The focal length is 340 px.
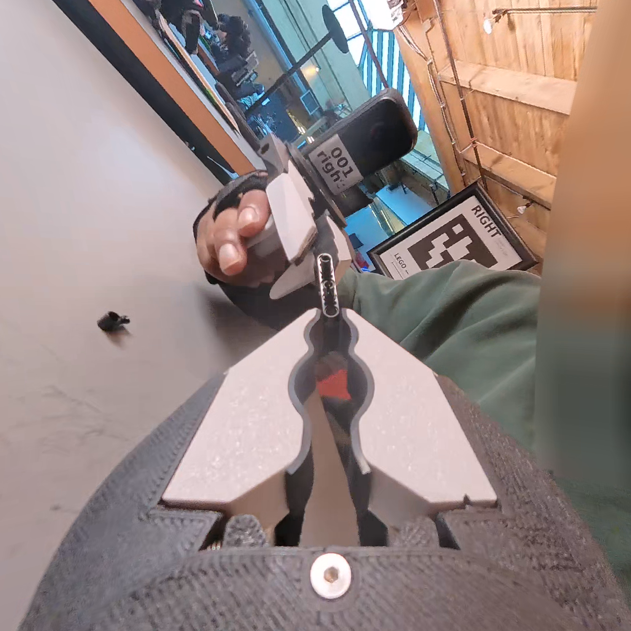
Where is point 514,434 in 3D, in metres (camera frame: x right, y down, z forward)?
(0.165, 0.099, 0.265)

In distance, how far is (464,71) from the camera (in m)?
4.526

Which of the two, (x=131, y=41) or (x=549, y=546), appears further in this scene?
(x=131, y=41)

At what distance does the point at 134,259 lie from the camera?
249 mm

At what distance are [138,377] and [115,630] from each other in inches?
6.01

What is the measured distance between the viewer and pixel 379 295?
1.507ft

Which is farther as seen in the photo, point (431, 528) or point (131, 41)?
point (131, 41)

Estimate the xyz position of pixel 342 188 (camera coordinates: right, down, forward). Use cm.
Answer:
(2.4, -10.6, 29.9)

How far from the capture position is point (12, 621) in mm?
87

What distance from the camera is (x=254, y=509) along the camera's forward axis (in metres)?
0.063

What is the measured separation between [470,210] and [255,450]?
891 mm

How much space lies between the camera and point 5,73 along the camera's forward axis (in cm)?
26.8

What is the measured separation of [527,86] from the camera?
3716 mm

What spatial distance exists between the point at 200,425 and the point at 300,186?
6.77 inches

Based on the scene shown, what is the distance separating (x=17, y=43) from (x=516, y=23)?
4769 mm

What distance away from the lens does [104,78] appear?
0.451m

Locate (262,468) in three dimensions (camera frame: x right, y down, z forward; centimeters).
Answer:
(-1.1, 3.2, 6.8)

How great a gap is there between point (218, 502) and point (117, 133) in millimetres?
420

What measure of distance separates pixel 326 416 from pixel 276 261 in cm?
21.7

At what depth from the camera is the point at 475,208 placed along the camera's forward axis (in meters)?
0.820
